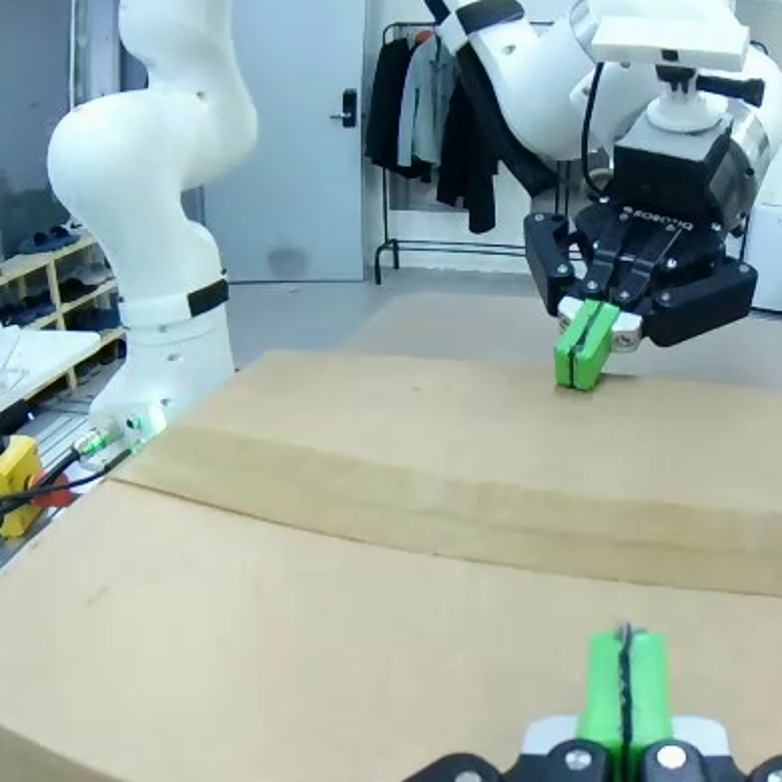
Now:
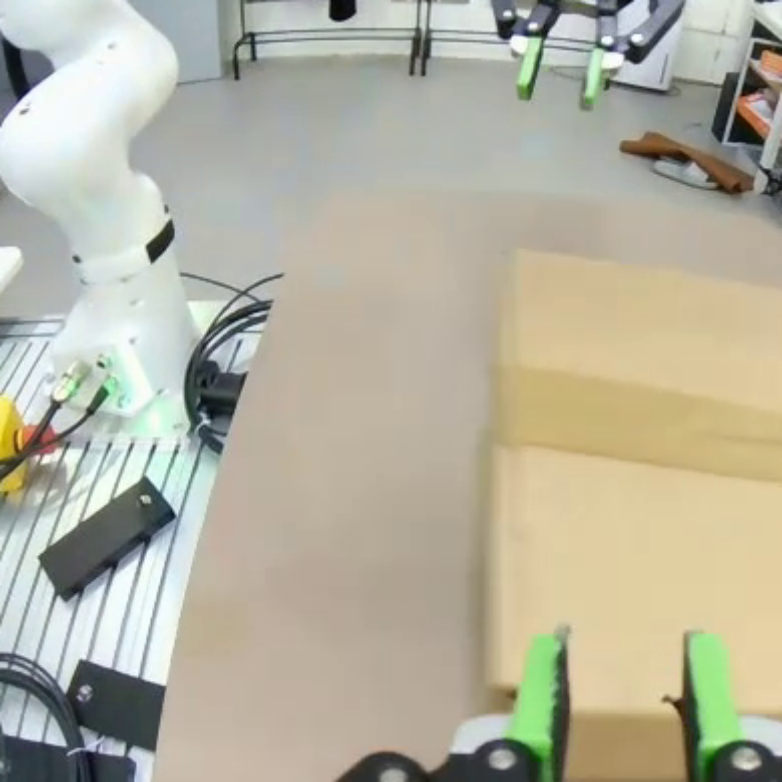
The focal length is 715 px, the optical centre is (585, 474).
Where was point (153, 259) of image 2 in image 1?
[195, 313]
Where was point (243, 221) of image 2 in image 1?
hidden
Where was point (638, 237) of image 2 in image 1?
[742, 342]
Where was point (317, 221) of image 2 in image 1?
[385, 312]
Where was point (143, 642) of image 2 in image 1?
hidden
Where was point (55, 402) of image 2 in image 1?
[75, 452]
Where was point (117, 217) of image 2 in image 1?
[162, 253]
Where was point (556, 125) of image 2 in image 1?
hidden
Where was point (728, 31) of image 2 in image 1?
out of view
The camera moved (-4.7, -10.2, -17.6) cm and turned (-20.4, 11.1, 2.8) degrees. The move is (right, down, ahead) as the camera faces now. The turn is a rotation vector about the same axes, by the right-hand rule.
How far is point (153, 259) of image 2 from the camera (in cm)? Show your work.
In image 1: (195, 313)
Lens distortion: too large to triangulate
Depth by eye ~ 61.2 cm
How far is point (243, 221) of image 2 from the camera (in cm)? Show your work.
In image 1: hidden, so can't triangulate
Depth by eye ~ 221.2 cm
